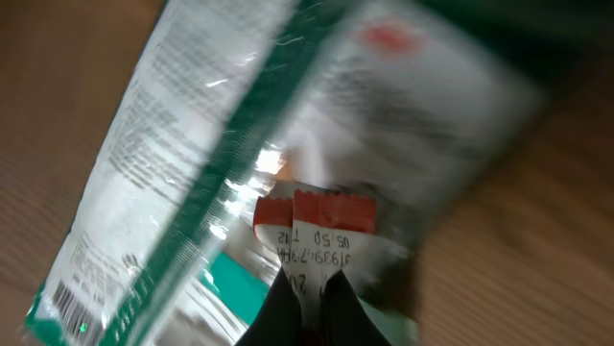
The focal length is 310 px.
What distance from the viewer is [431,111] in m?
0.10

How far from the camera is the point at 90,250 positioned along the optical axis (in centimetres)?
15.5

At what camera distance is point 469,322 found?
150 mm

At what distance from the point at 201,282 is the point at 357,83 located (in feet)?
0.34

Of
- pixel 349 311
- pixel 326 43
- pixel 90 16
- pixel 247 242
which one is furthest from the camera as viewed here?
pixel 90 16

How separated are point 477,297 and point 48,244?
0.811 ft

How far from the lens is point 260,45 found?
11.2cm

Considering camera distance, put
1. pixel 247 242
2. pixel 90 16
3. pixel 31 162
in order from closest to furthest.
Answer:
1. pixel 247 242
2. pixel 90 16
3. pixel 31 162

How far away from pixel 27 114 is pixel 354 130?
0.646 ft

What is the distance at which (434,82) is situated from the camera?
0.10 metres

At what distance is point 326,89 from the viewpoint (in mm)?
108

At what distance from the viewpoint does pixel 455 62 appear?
10.0cm

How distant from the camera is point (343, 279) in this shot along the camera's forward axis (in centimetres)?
7.8

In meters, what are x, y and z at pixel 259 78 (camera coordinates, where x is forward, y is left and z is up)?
(0.113, 0.016, 0.034)

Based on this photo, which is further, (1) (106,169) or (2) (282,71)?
(1) (106,169)

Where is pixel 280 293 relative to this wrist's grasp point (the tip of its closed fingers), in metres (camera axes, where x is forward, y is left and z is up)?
(-0.023, 0.005, 0.007)

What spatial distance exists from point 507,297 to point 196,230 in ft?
0.48

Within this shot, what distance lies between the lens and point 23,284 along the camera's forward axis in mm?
200

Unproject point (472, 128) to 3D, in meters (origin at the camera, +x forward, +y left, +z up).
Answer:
(0.106, -0.058, 0.015)

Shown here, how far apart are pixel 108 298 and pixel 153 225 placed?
5.3cm

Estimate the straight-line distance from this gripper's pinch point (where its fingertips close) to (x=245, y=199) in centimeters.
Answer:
4.4

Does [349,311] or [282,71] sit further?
[282,71]

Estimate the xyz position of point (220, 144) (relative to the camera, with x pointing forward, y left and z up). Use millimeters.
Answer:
(122, 33, 11)

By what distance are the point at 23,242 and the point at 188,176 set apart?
15.3 centimetres

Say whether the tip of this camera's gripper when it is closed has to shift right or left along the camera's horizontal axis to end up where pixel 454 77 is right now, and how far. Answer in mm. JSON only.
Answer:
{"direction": "right", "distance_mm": 49}

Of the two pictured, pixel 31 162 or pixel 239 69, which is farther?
pixel 31 162

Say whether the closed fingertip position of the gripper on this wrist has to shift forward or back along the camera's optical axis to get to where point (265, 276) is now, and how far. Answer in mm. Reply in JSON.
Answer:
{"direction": "forward", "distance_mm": 32}
